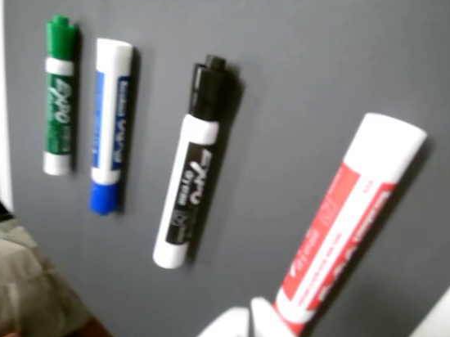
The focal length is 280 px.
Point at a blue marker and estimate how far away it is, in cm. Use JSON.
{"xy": [113, 52], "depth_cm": 15.6}
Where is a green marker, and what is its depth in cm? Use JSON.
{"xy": [59, 62], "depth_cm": 19.5}
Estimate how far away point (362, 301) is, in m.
0.115
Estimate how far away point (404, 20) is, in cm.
8.9
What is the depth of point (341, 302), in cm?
12.0
